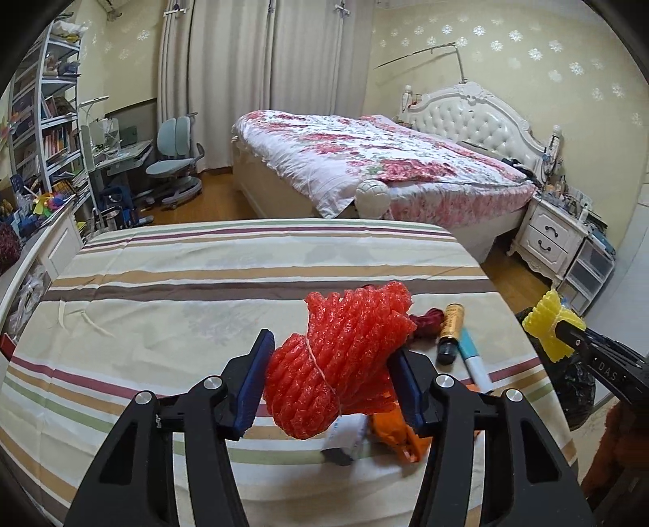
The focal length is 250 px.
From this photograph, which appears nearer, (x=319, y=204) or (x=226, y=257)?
(x=226, y=257)

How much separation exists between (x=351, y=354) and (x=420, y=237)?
36.6cm

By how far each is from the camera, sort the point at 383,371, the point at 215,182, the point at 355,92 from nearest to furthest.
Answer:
the point at 383,371 < the point at 215,182 < the point at 355,92

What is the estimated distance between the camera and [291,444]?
0.154 m

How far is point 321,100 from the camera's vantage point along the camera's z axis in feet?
8.057

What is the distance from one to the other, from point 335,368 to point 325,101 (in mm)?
3181

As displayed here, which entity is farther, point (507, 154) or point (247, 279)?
point (507, 154)

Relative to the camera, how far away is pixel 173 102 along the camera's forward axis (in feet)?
5.496

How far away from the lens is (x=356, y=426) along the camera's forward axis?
0.149m

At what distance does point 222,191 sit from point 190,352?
2200mm

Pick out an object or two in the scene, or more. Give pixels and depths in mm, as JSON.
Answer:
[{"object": "dark red cloth", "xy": [428, 320], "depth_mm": 236}, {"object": "white printed packet", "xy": [345, 440], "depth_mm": 141}, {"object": "teal-and-white tube", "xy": [475, 359], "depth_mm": 211}, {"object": "orange wrapper", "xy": [392, 438], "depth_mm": 139}, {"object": "striped bed cover", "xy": [162, 292], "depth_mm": 261}, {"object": "black cap", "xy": [447, 352], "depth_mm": 212}]

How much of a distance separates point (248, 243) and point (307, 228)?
100mm

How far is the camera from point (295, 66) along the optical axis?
2034mm

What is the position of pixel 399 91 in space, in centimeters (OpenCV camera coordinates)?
(89.9, -229.2, 243.0)

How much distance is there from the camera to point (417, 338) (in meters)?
0.237

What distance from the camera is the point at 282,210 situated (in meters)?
1.026

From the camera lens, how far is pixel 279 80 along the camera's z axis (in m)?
2.077

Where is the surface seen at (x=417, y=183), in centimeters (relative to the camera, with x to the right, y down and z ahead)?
(28.6, -28.7, 72.4)
